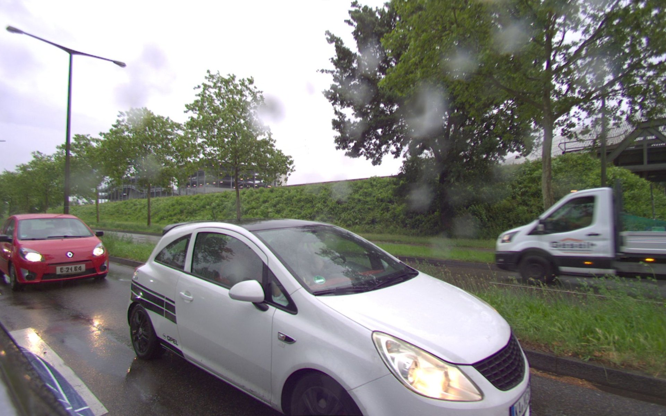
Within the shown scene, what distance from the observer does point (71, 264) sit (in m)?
7.04

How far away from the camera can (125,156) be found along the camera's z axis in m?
31.2

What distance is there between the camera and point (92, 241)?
25.5ft

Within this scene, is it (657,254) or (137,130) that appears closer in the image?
(657,254)

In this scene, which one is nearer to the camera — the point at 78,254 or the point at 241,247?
the point at 241,247

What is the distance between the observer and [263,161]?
22.1m

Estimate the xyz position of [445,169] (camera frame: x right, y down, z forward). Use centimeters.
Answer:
(686, -212, 2009)

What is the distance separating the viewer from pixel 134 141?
31123mm

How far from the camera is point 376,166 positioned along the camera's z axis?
23885mm

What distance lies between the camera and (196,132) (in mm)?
22023

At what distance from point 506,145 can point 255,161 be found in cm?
1538

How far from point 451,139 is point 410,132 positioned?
5.77 metres

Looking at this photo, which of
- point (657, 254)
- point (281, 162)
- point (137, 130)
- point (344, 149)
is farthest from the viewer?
point (137, 130)

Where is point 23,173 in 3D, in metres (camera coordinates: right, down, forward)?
(-53.47, -5.62, 60.79)

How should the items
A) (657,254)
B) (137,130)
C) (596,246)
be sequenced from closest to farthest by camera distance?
(657,254)
(596,246)
(137,130)

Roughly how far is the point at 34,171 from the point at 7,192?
55.1ft

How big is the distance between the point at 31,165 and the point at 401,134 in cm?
7186

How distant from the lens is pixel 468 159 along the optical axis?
81.2 feet

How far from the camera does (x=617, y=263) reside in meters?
6.94

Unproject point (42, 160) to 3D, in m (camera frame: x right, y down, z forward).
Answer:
(-50.17, -7.86, 60.74)

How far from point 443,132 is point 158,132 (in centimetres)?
2629

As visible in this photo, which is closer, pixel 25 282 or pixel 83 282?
pixel 25 282

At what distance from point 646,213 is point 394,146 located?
1549cm
